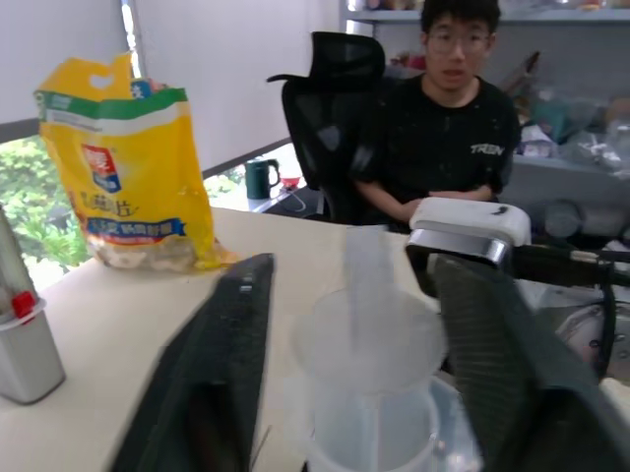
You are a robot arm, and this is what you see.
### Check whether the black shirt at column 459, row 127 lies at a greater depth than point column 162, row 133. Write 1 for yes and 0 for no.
1

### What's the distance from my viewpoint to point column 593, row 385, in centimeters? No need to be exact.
6 centimeters

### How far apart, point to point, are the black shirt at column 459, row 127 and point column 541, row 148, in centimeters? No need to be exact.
70 centimeters

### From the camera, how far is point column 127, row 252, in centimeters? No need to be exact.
52 centimeters

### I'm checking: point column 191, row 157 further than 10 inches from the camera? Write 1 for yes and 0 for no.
1

